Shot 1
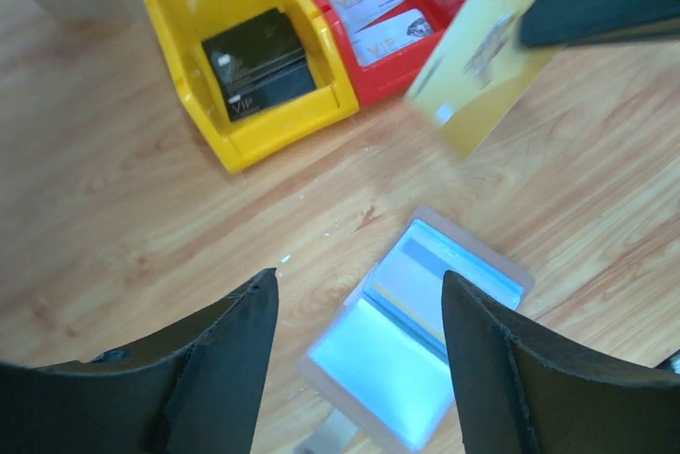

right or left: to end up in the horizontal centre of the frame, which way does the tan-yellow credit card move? Left
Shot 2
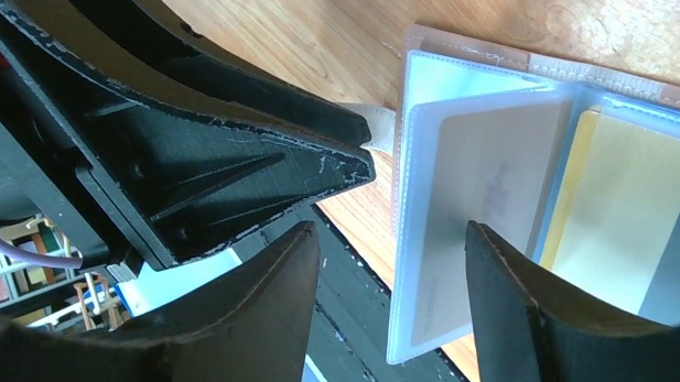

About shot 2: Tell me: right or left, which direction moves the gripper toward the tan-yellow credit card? Right
